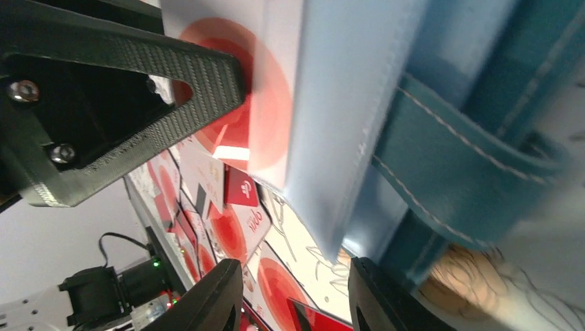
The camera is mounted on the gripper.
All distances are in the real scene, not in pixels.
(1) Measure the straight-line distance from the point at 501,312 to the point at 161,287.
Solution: 0.499 m
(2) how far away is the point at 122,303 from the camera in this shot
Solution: 0.431 m
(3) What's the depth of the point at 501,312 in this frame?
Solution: 0.068 m
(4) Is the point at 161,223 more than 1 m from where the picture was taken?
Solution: no
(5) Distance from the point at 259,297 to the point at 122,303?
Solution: 0.351 m
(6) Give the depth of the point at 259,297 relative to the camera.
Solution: 0.191 m
